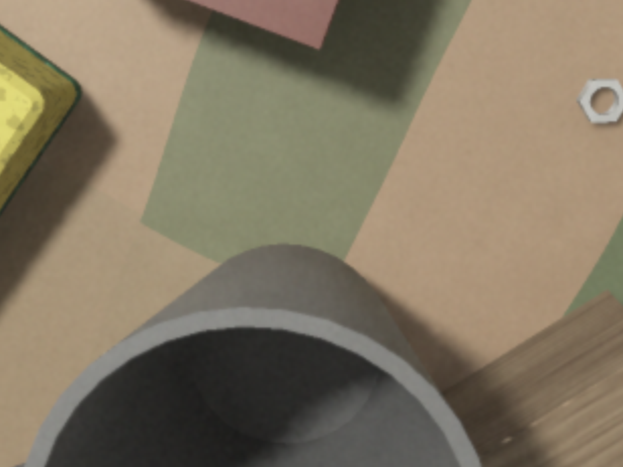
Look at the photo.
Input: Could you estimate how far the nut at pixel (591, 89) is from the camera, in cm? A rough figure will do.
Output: Approx. 26 centimeters
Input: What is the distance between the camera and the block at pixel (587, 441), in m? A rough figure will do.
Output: Approx. 0.23 meters
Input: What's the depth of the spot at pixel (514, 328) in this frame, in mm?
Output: Approx. 279 millimeters
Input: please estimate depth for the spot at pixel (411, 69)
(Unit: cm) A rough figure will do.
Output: Approx. 27 centimeters
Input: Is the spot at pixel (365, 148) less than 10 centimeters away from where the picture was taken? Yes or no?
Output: No
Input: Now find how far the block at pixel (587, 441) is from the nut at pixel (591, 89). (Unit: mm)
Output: Approx. 82 millimeters
